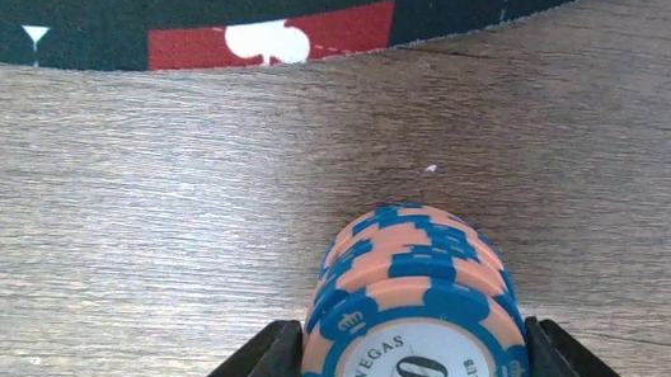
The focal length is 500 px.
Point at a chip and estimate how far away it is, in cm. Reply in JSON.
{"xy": [416, 362], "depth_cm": 8.3}
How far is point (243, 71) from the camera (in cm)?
9.7
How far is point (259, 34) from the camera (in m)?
0.092
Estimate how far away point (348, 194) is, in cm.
10.6
